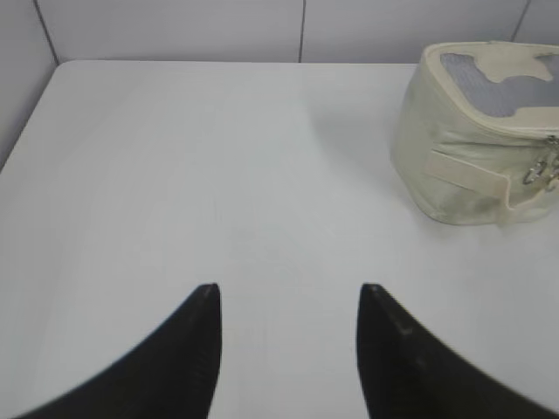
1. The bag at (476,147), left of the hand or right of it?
Right.
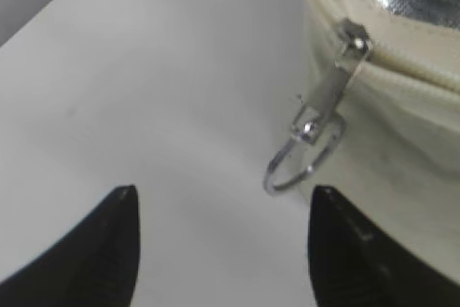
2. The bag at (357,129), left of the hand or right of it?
Right.
